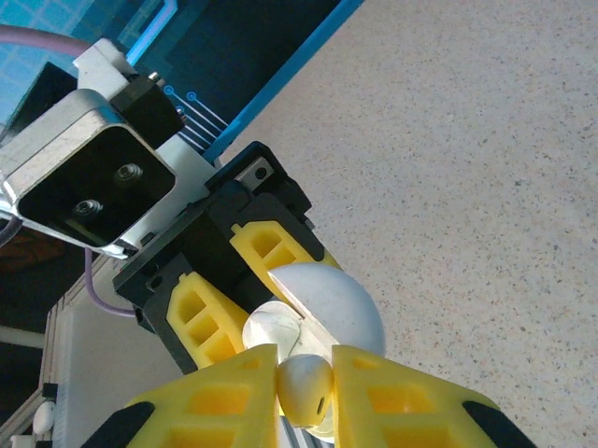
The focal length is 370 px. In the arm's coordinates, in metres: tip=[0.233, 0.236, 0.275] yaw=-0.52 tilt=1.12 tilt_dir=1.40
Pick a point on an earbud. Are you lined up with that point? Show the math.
Earbud: at (304, 377)
Where the gripper would land if lowered straight down: (305, 363)
Gap right in the picture ≈ 0.006 m
Gap up in the picture ≈ -0.006 m
Picture right, in the arm's axes = (cos(yaw), sin(yaw)) = (cos(-0.52), sin(-0.52)) = (0.868, -0.497)
Picture up, in the arm's axes = (-sin(yaw), cos(yaw)) = (0.497, 0.868)
Move = gap right × picture right + gap up × picture up = 0.006 × (0.868, -0.497) + (-0.006) × (0.497, 0.868) = (0.002, -0.008) m
Target = tip + move = (0.233, 0.236) + (0.002, -0.008) = (0.235, 0.228) m
Length of the move = √(0.002² + (-0.008)²) = 0.008 m
Lined up (within 0.02 m)? 0.008 < 0.02, so yes
